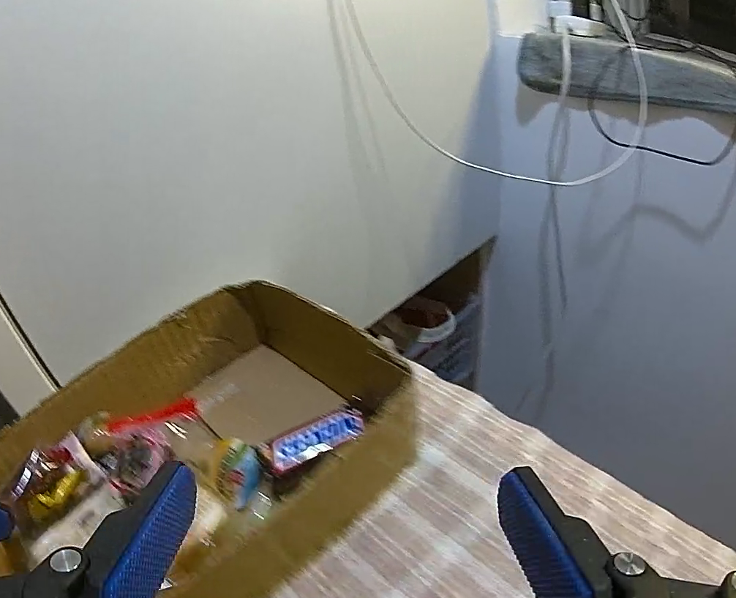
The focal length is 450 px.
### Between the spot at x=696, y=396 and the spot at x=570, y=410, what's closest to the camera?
the spot at x=696, y=396

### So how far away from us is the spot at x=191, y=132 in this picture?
0.321m

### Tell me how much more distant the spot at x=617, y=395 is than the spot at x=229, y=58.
0.340m

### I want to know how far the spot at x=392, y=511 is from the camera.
0.223m

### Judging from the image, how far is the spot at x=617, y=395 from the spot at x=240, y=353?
0.619m

